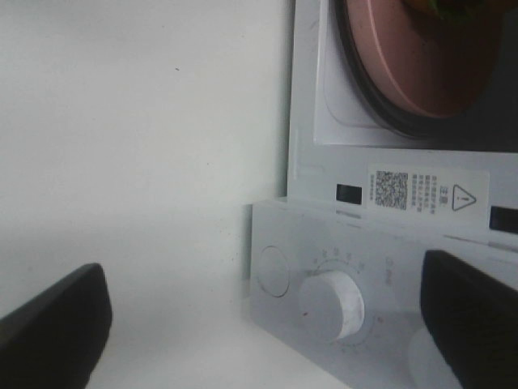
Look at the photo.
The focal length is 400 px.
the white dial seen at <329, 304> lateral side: right
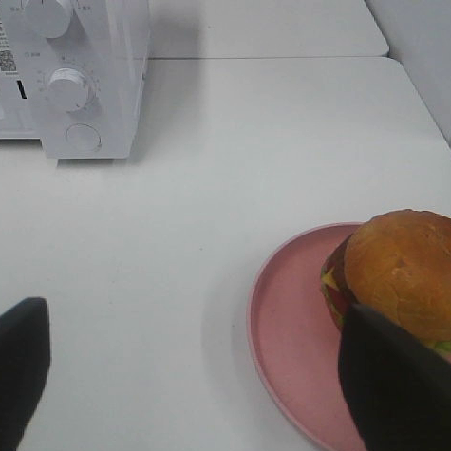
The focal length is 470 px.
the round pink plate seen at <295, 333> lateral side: right
